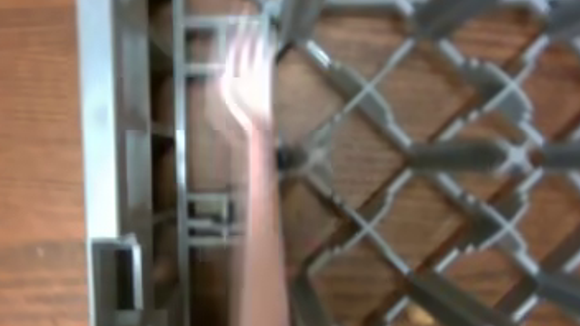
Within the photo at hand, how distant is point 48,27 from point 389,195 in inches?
6.68

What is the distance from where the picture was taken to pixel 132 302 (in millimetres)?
153

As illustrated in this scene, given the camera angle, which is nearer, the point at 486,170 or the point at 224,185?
the point at 486,170

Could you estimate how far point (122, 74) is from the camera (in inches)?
5.60

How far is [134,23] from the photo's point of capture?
155 millimetres

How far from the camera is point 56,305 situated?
0.234 metres

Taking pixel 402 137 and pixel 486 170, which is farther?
pixel 402 137

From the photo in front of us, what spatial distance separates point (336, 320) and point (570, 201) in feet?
0.368

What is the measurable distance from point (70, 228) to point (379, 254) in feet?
0.462

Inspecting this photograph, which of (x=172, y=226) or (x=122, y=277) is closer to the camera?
(x=122, y=277)

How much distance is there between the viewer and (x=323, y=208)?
238 mm

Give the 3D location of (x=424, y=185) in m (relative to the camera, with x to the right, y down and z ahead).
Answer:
(0.057, 0.010, 0.241)

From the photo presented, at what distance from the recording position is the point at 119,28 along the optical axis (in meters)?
0.140

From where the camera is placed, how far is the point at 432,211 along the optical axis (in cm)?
24.1

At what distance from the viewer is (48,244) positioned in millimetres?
234

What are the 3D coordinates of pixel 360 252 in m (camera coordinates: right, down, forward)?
(0.030, 0.040, 0.239)

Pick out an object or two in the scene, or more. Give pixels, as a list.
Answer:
- fork [264,298]

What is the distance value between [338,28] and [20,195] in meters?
0.161
